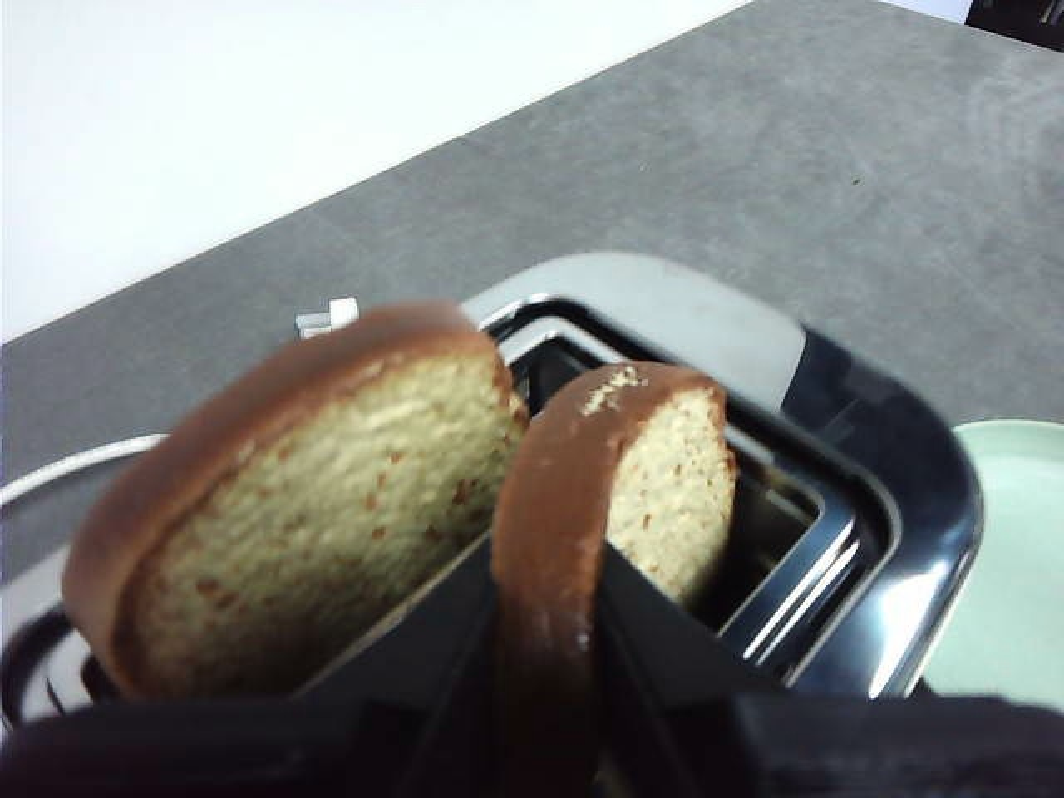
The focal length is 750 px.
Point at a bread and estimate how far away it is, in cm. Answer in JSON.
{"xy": [330, 481], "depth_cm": 15.4}
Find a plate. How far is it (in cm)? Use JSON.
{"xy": [1003, 639], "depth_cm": 33.9}
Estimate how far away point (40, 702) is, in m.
0.158
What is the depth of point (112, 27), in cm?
44.7
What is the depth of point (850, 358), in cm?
21.4
